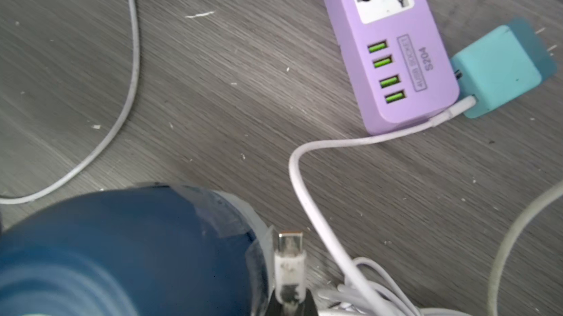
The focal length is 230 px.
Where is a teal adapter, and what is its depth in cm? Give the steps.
Pixel: (507, 62)
Edge pixels: (482, 37), (515, 97)
Span in the image = sqrt((515 - 482)**2 + (97 - 37)**2) = 68 px
True span ~ 3.9 cm
Distance from the camera = focal length * true span / span in the image = 230 * 3.9 / 68 = 13.2 cm
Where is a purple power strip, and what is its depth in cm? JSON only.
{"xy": [376, 1], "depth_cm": 13.9}
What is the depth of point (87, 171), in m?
0.180
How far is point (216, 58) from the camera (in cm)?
18.0
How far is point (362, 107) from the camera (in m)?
0.157
